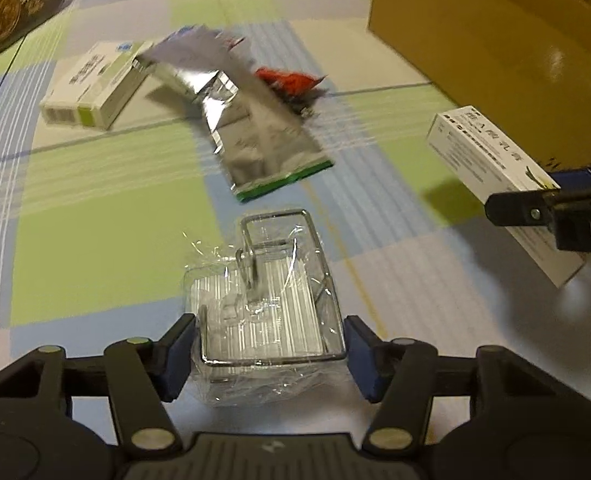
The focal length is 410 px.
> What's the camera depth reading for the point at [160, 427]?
About 2.5 inches.
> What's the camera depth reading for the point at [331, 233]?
About 10.6 inches.
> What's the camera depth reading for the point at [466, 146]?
About 8.9 inches.
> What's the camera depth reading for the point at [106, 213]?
About 10.4 inches.
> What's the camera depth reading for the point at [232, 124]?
About 10.8 inches.
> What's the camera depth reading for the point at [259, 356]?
About 5.7 inches.
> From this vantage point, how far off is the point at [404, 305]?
Around 9.5 inches.
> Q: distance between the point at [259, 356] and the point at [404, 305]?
Somewhere around 4.9 inches.
